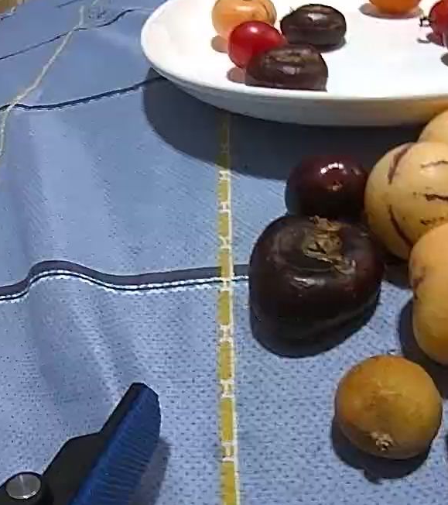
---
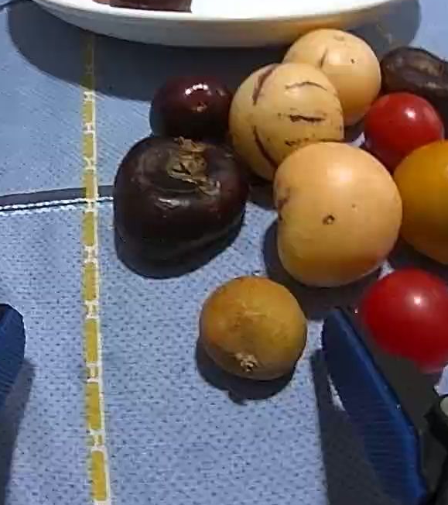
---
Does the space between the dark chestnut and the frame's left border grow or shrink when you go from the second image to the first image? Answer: grow
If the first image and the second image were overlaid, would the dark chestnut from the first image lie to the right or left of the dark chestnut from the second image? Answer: right
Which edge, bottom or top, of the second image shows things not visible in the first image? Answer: bottom
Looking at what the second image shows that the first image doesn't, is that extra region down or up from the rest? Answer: down
